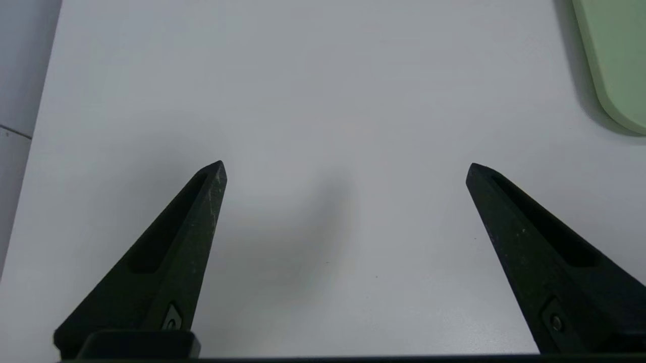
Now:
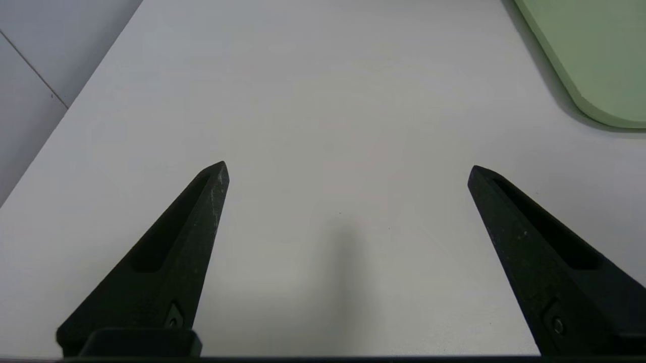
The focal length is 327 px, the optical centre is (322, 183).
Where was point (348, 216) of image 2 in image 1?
[340, 268]
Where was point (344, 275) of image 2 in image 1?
[338, 332]
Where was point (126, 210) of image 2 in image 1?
hidden
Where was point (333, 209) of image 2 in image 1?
[325, 261]
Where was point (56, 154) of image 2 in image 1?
[39, 208]
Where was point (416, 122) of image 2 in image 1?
[413, 141]
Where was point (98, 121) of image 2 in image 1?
[69, 161]
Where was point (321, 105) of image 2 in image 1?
[307, 122]
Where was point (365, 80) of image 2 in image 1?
[356, 81]
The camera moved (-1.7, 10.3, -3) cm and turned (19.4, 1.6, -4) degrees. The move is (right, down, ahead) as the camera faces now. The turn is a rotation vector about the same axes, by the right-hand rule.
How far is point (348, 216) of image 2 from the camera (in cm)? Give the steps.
Same point in image 1: (340, 268)
Lens distortion: small
Corrected for the turn = (340, 268) rotated by (-19.4, -1.6, 4) degrees = (322, 404)
Disparity in y = 404 - 216 = 188 px
Pixels from centre = 404 - 183 = 221 px
Depth = (focal length * move down - pixels from centre * move ahead) / disparity = (327 * 10.3 - 221 * (-3)) / 188 = (3368.1 - (-663)) / 188 = 4031.1 / 188 = 21.4 cm
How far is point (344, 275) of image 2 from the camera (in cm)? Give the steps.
Same point in image 1: (338, 332)
Lens distortion: small
Corrected for the turn = (338, 332) rotated by (-19.4, -1.6, 4) degrees = (314, 498)
Disparity in y = 498 - 275 = 223 px
Pixels from centre = 498 - 183 = 315 px
Depth = (focal length * move down - pixels from centre * move ahead) / disparity = (327 * 10.3 - 315 * (-3)) / 223 = (3368.1 - (-945)) / 223 = 4313.1 / 223 = 19.3 cm
